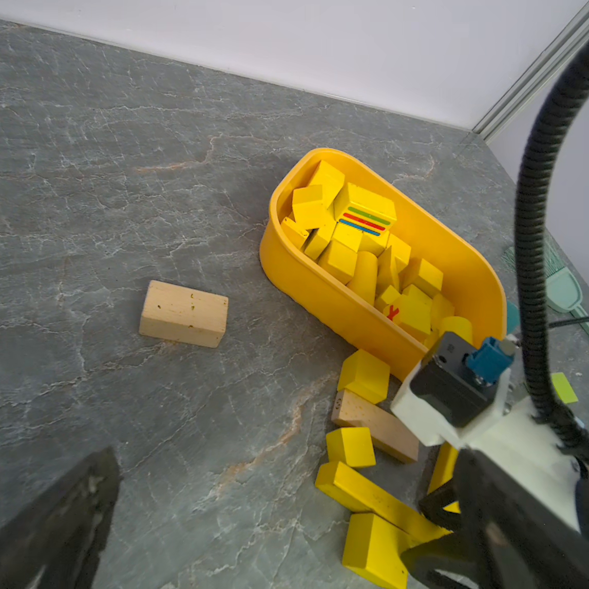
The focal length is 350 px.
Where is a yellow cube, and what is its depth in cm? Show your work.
Location: (365, 372)
Edges: (342, 367), (388, 384)
Size in pixels = sqrt((388 - 342)**2 + (384 - 367)**2) = 49 px
True size ~ 3.9 cm
Distance = focal length * true size / size in pixels = 350 * 3.9 / 49 = 27.9 cm
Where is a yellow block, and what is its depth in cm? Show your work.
Location: (348, 442)
Edges: (327, 450), (373, 445)
Size in pixels = sqrt((373 - 327)**2 + (450 - 445)**2) = 46 px
True size ~ 3.4 cm
Distance = focal length * true size / size in pixels = 350 * 3.4 / 46 = 25.9 cm
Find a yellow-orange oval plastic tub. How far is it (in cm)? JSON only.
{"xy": [472, 286], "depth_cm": 37.8}
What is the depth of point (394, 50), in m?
0.56
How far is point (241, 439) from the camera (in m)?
0.25
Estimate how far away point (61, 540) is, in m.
0.08
